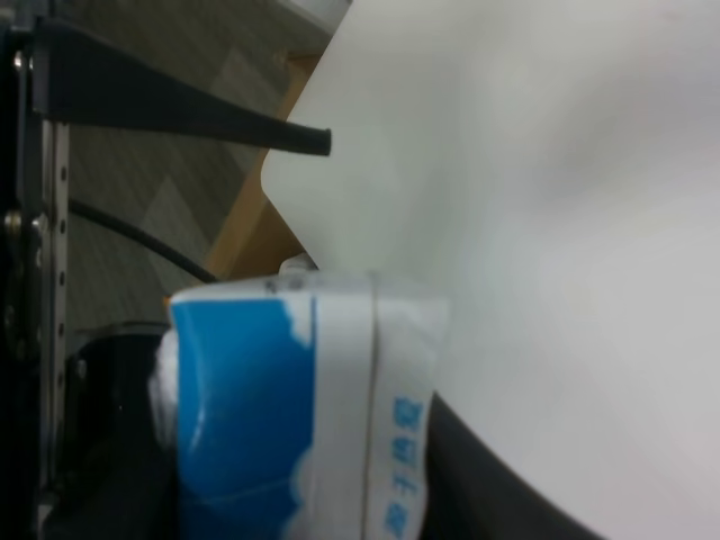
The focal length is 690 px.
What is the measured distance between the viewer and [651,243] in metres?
0.391

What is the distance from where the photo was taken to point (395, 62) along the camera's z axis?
22.99 inches

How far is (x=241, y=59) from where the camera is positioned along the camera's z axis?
2040 millimetres

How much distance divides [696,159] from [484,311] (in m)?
0.159

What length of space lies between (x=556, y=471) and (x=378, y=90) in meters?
0.348

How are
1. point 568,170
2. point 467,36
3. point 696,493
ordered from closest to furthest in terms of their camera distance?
point 696,493 < point 568,170 < point 467,36

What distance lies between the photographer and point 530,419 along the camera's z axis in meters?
0.427

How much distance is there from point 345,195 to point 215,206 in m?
1.498

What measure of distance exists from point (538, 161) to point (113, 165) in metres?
2.440

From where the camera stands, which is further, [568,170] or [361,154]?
[361,154]

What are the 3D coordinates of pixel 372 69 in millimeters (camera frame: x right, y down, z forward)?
(6, -188, 606)

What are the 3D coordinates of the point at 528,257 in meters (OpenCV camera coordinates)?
(0.105, -0.018, 0.450)

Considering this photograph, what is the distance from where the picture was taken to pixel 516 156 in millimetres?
471

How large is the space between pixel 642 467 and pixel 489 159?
228 mm

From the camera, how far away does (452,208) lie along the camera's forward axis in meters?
0.506

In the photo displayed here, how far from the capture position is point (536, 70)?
0.473m

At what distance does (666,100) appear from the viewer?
1.312 ft

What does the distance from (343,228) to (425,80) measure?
13.9cm

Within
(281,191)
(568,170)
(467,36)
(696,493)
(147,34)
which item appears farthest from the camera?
(147,34)

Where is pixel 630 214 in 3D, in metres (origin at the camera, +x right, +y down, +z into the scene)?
(0.153, -0.041, 0.403)

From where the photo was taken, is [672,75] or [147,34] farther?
[147,34]

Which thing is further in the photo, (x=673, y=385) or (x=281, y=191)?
(x=281, y=191)

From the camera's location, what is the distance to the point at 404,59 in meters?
0.576
